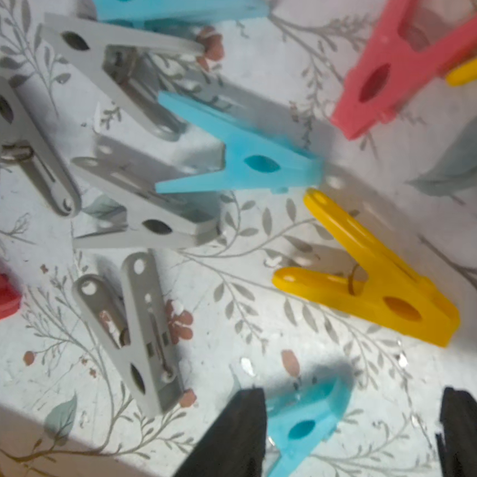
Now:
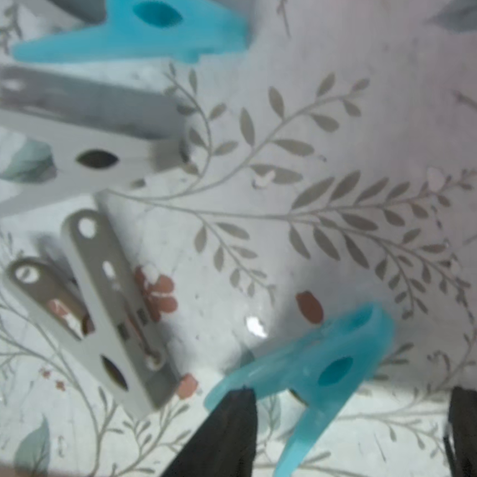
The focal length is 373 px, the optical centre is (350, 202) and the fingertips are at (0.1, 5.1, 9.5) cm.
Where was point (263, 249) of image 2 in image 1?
[263, 310]
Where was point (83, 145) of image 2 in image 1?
[150, 215]
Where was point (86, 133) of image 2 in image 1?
[154, 208]
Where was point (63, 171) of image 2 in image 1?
[132, 228]
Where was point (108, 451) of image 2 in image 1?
[118, 432]
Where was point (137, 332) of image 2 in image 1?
[160, 351]
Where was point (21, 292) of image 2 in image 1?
[81, 299]
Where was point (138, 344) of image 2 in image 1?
[158, 360]
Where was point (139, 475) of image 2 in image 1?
[137, 457]
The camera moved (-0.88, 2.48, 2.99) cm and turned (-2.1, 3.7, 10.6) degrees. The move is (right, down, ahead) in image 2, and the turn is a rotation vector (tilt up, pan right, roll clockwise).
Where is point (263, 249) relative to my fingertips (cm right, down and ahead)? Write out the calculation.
Match in image 1: (263, 310)
Lens distortion: small, but non-square pixels can throw off triangulation
Depth by eye ≈ 10.0 cm
Right of the camera = (x − centre x) × depth ÷ focal length = (263 − 350) × 10.0 ÷ 373 = -2.3 cm
Down from the camera = (y − centre y) × depth ÷ focal length = (249 − 202) × 10.0 ÷ 373 = 1.3 cm
Offset = (right, down, depth) − fingertips = (-2.3, 1.3, 10.0) − (0.1, 5.1, 9.5) = (-2.4, -3.8, 0.5) cm
Between the fingers? no
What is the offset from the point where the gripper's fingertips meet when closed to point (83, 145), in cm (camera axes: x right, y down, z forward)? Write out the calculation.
Match in image 1: (150, 215)
Lens distortion: small
Corrected for the turn = (150, 215) rotated by (2.1, -3.7, -10.6) degrees = (123, 242)
Parallax in y = 242 − 145 = 97 px
Pixels from centre = 242 − 202 = 40 px
Depth = (focal length × move down − pixels from centre × move ahead) ÷ parallax = (373 × 2.48 − 40 × 2.99) ÷ 97 = (925.04 − 119.6) ÷ 97 = 805.44 ÷ 97 = 8.3 cm
Right of the camera = (x − centre x) × depth ÷ focal length = (83 − 350) × 8.3 ÷ 373 = -5.9 cm
Down from the camera = (y − centre y) × depth ÷ focal length = (145 − 202) × 8.3 ÷ 373 = -1.3 cm
Offset = (right, down, depth) − fingertips = (-5.9, -1.3, 8.3) − (0.1, 5.1, 9.5) = (-6.0, -6.4, -1.2) cm
Between the fingers? no
